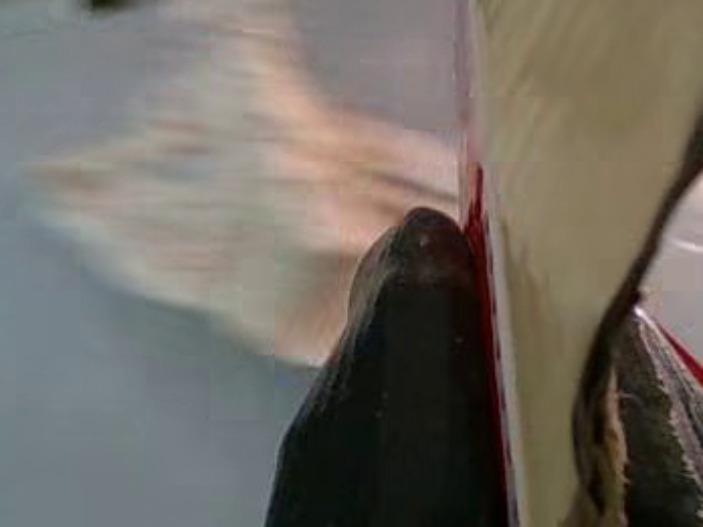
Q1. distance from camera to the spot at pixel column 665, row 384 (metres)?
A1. Roughly 0.070 meters

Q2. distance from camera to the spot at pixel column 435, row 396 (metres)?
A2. Roughly 0.064 meters

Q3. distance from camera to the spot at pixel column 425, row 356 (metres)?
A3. Roughly 0.067 meters

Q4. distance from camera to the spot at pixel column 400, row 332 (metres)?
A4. Roughly 0.068 meters

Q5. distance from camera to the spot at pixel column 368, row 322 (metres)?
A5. Roughly 0.071 meters

